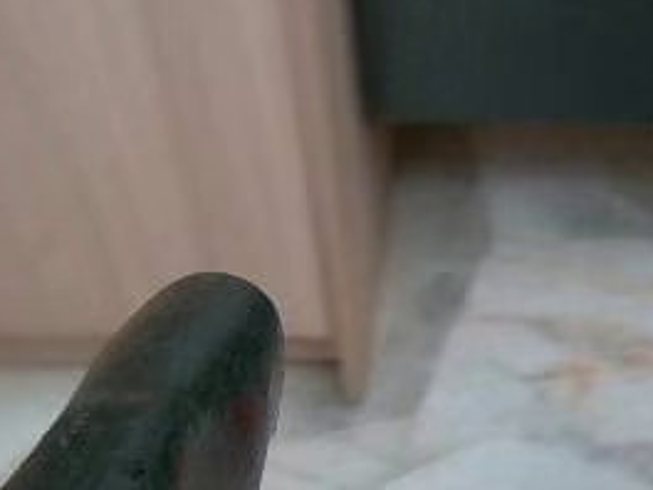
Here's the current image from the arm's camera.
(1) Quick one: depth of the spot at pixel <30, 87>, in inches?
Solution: 32.0 inches.
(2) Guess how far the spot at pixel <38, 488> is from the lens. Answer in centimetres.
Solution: 6.9 centimetres.
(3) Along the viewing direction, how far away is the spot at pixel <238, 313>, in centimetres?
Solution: 9.9 centimetres.
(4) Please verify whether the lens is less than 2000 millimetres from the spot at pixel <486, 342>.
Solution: Yes.
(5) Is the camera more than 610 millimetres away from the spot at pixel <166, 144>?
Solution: Yes.
